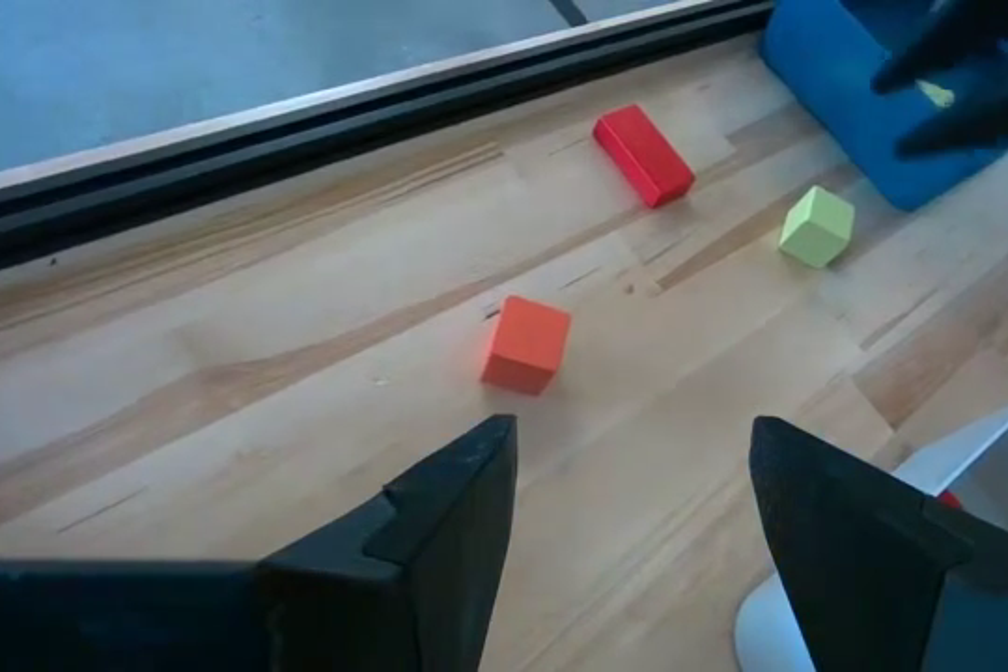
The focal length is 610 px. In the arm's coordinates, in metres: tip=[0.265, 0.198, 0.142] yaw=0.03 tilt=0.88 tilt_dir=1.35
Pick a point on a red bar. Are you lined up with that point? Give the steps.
Red bar: at (637, 148)
Spot straight below the gripper: (502, 567)
Gap right in the picture ≈ 0.058 m
Gap up in the picture ≈ 0.227 m
Picture right, in the arm's axes = (cos(yaw), sin(yaw)) = (cos(0.03), sin(0.03)) = (1.000, 0.030)
Picture up, in the arm's axes = (-sin(yaw), cos(yaw)) = (-0.030, 1.000)
Move = gap right × picture right + gap up × picture up = 0.058 × (1.000, 0.030) + 0.227 × (-0.030, 1.000) = (0.051, 0.229) m
Target = tip + move = (0.265, 0.198) + (0.051, 0.229) = (0.316, 0.427) m
Length of the move = √(0.051² + 0.229²) = 0.235 m
Lined up (within 0.02 m)? 0.235 ≥ 0.02, so no
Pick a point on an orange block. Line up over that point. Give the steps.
Orange block: at (531, 336)
Spot straight below the gripper: (502, 567)
Gap right in the picture ≈ 0.001 m
Gap up in the picture ≈ 0.088 m
Picture right, in the arm's axes = (cos(yaw), sin(yaw)) = (cos(0.03), sin(0.03)) = (1.000, 0.030)
Picture up, in the arm's axes = (-sin(yaw), cos(yaw)) = (-0.030, 1.000)
Move = gap right × picture right + gap up × picture up = 0.001 × (1.000, 0.030) + 0.088 × (-0.030, 1.000) = (-0.002, 0.088) m
Target = tip + move = (0.265, 0.198) + (-0.002, 0.088) = (0.263, 0.286) m
Length of the move = √((-0.002)² + 0.088²) = 0.088 m
Already lined up (within 0.02 m)? 0.088 ≥ 0.02, so no
